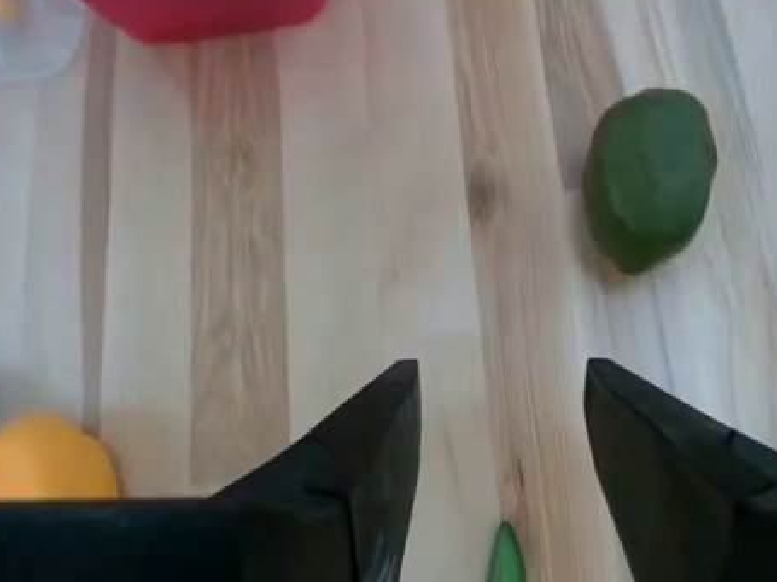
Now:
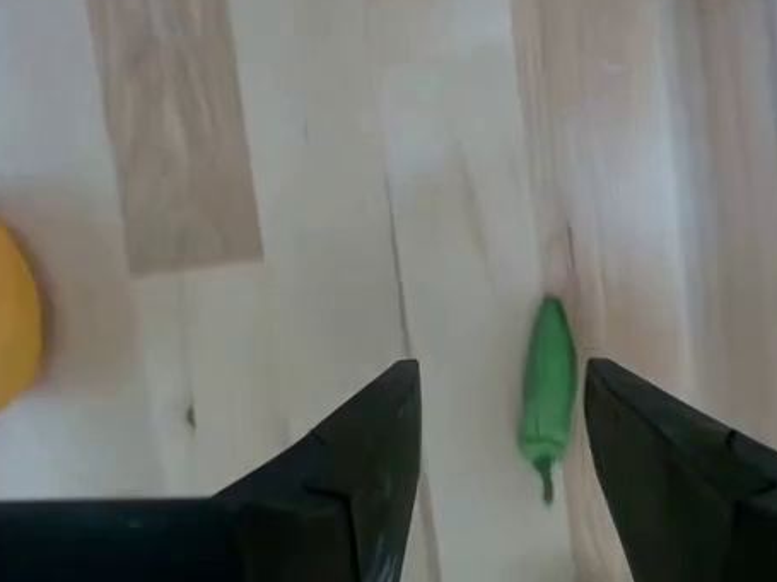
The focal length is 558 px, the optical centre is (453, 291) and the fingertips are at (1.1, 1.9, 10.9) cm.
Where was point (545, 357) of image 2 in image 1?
[501, 576]
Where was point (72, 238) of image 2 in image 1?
[151, 456]
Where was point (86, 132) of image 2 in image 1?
[175, 378]
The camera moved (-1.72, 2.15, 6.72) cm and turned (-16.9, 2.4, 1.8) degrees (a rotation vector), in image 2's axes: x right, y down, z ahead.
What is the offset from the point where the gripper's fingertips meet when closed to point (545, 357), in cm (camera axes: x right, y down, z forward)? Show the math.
Match in image 1: (501, 576)
Lens distortion: small
Corrected for the turn = (501, 576) rotated by (16.9, -2.4, -1.8) degrees = (480, 389)
Shift in x = 480 − 545 = -65 px
Pixels from centre = 480 − 453 = 27 px
Depth = (focal length × move right − pixels from centre × move ahead) / shift = (558 × (-1.72) − 27 × 6.72) / (-65) = (-959.76 − 181.44) / (-65) = -1141.2 / (-65) = 17.6 cm
Right of the camera = (x − centre x) × depth / focal length = (545 − 453) × 17.6 / 558 = 2.9 cm
Down from the camera = (y − centre y) × depth / focal length = (357 − 291) × 17.6 / 558 = 2.1 cm
From the fingertips = (right, down, depth) − fingertips = (2.9, 2.1, 17.6) − (1.1, 1.9, 10.9) = (1.8, 0.2, 6.7) cm
Between the fingers? no
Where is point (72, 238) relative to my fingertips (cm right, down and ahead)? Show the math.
Match in image 1: (151, 456)
Lens distortion: small
Corrected for the turn = (151, 456) rotated by (16.9, -2.4, -1.8) degrees = (137, 298)
Shift in x = 137 − 72 = 65 px
Pixels from centre = 137 − 453 = -316 px
Depth = (focal length × move right − pixels from centre × move ahead) / shift = (558 × (-1.72) − (-316) × 6.72) / 65 = (-959.76 − (-2123.52)) / 65 = 1163.76 / 65 = 17.9 cm
Right of the camera = (x − centre x) × depth / focal length = (72 − 453) × 17.9 / 558 = -12.2 cm
Down from the camera = (y − centre y) × depth / focal length = (238 − 291) × 17.9 / 558 = -1.7 cm
From the fingertips = (right, down, depth) − fingertips = (-12.2, -1.7, 17.9) − (1.1, 1.9, 10.9) = (-13.3, -3.6, 7.0) cm
Between the fingers? no
